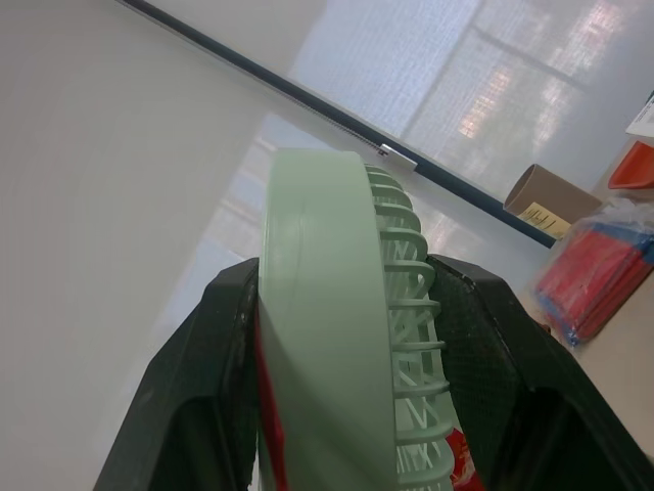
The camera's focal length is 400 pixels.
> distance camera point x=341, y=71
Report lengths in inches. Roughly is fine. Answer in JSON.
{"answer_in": 32}
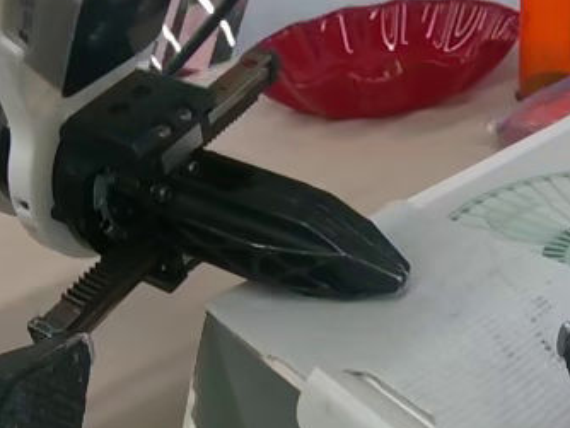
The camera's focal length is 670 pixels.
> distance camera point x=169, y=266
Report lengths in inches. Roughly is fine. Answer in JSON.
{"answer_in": 8}
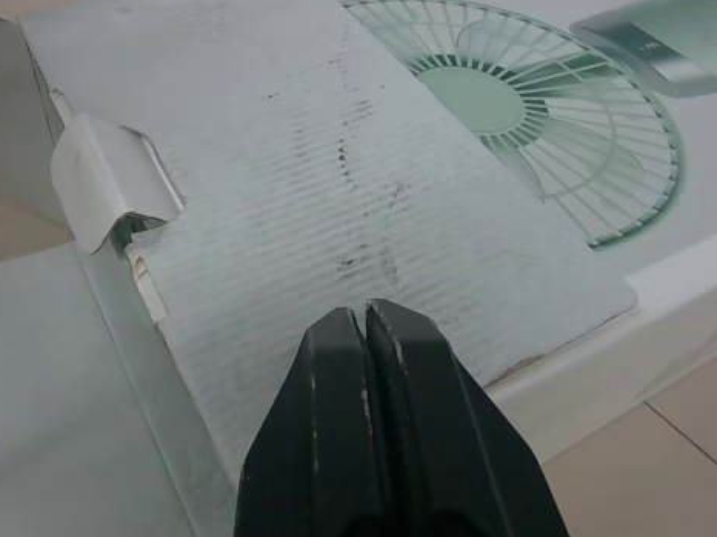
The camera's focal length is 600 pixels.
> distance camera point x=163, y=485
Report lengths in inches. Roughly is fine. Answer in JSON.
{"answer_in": 5}
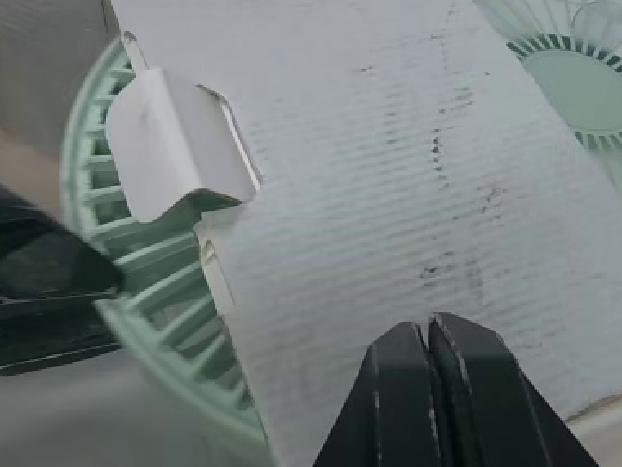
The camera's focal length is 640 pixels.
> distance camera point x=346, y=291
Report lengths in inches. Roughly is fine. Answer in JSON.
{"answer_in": 4}
